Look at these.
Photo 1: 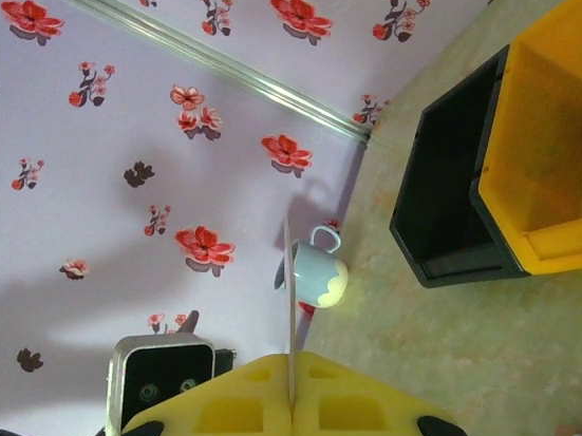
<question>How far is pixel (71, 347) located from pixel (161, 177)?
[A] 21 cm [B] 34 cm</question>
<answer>B</answer>
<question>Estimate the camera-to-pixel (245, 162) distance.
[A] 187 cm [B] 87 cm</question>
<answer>B</answer>
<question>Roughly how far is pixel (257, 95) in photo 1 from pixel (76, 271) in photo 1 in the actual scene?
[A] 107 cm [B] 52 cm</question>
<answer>B</answer>
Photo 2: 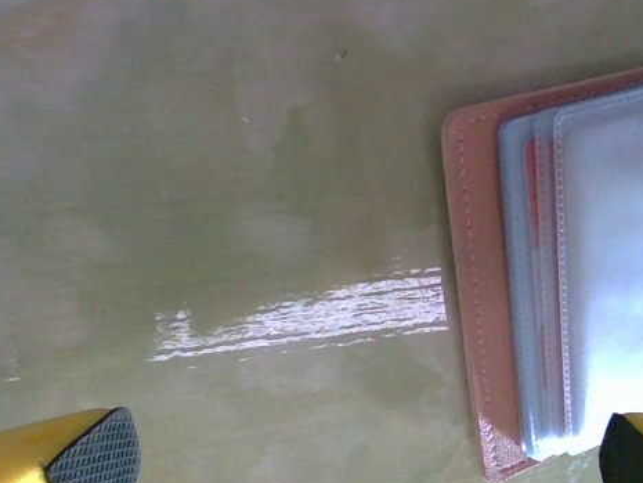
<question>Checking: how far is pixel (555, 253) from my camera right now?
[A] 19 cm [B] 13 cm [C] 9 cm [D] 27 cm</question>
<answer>B</answer>
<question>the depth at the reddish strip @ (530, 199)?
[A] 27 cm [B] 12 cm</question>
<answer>B</answer>
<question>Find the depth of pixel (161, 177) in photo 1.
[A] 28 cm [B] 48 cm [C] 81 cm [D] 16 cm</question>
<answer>C</answer>
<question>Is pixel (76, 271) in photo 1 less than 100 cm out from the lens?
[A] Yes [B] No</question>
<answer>A</answer>
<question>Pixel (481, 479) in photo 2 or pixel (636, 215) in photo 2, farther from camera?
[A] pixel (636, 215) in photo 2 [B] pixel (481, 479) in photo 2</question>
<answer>B</answer>
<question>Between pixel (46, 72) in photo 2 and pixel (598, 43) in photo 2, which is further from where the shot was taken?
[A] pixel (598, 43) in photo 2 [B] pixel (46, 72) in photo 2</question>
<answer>A</answer>
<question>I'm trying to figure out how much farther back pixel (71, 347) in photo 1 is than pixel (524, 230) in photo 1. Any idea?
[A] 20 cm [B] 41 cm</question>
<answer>B</answer>
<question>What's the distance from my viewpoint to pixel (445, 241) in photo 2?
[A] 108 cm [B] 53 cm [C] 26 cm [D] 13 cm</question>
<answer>D</answer>
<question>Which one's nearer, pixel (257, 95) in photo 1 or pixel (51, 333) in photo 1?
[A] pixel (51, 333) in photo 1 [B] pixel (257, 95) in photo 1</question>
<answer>A</answer>
